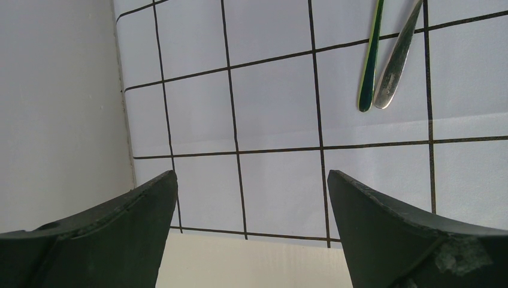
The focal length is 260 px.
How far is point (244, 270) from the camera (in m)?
0.271
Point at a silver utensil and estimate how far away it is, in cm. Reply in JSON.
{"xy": [394, 68], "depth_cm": 19.6}
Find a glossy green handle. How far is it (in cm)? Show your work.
Location: (365, 93)
Edge pixels: (364, 112), (374, 16)
Apparent size = sqrt((374 - 364)^2 + (112 - 16)^2) = 97 px
Physical size: about 7.4 cm
Distance from the camera = focal length * physical size / apparent size = 260 * 7.4 / 97 = 19.8 cm
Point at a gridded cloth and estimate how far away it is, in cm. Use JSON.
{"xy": [242, 67], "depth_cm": 24.6}
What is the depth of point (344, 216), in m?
0.123
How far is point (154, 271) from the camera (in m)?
0.115
